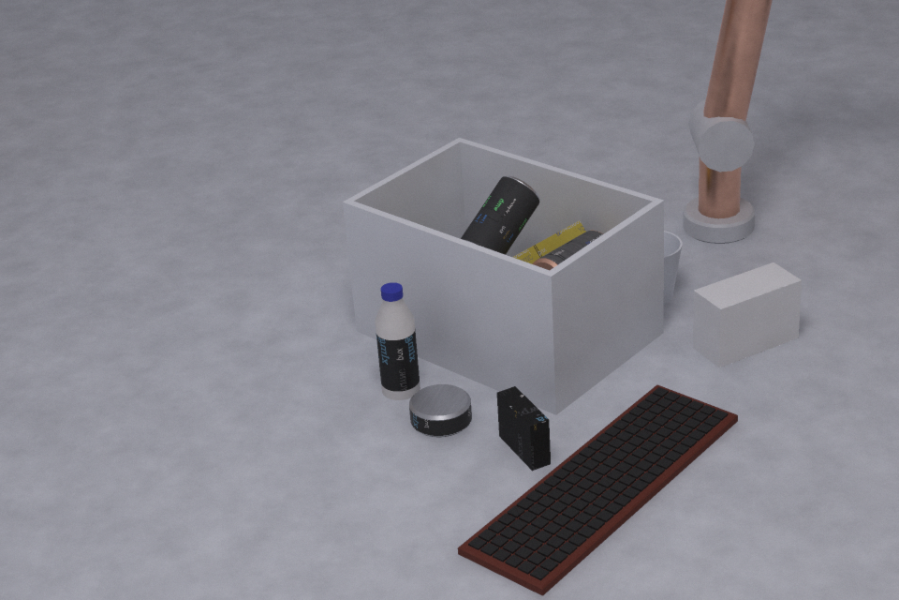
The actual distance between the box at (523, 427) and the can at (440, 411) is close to 0.14 meters.
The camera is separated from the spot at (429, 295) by 2.28 meters.
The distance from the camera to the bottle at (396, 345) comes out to 2.22 meters.
